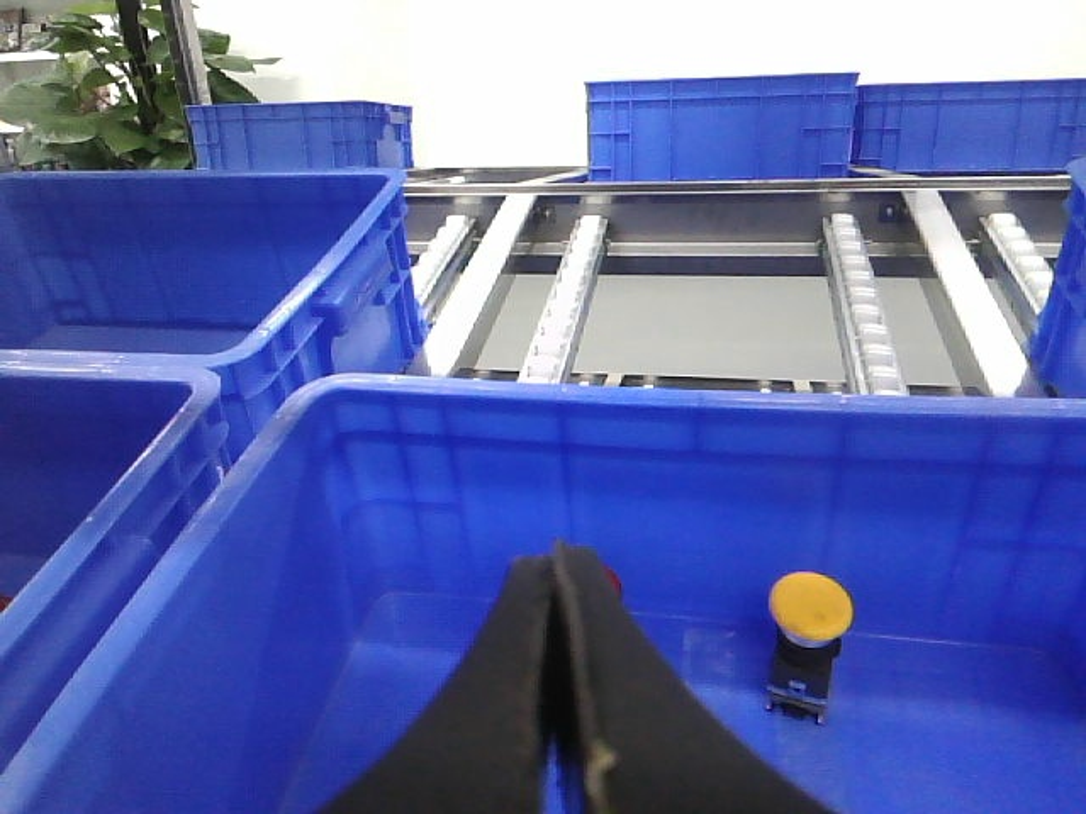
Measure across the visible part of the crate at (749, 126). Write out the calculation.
Actual size ≈ 42.5 cm
Edges: (590, 131), (853, 124)
Apparent size = √((853 − 590)² + (131 − 124)²) = 263 px
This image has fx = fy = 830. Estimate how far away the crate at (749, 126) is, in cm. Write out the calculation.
Depth = focal length × actual size / apparent size = 830 × 42.5 / 263 = 134.1 cm
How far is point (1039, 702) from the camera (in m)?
0.439
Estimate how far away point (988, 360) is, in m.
0.705
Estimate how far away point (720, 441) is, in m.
0.423
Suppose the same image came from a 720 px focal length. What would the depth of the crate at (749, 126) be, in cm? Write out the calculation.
Depth = focal length × actual size / apparent size = 720 × 42.5 / 263 = 116.3 cm
